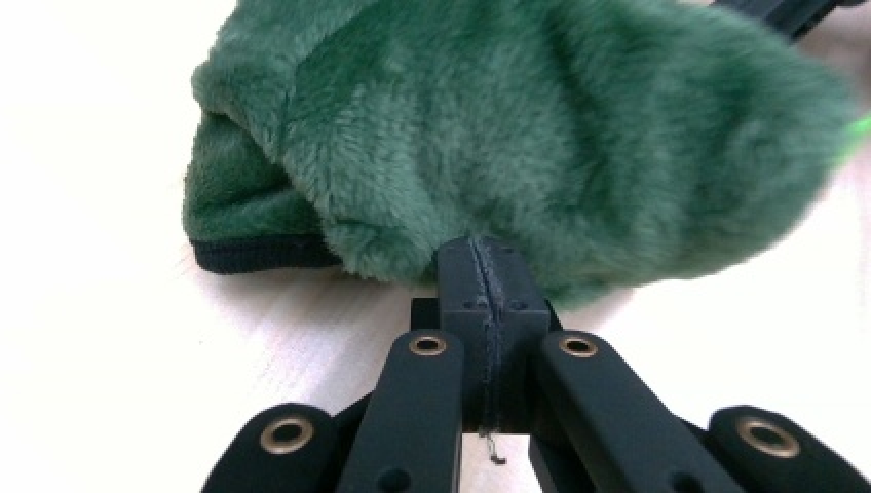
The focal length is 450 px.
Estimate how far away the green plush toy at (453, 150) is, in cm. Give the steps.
Real size ≈ 14.0 cm
Edges: (194, 150), (841, 150)
Size in pixels = 841 - 194 = 647 px
Distance from the camera = focal length · real size / size in pixels = 450 · 14.0 / 647 = 9.7 cm
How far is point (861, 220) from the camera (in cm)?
16.4
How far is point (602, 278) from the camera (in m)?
0.116
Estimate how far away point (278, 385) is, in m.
0.124
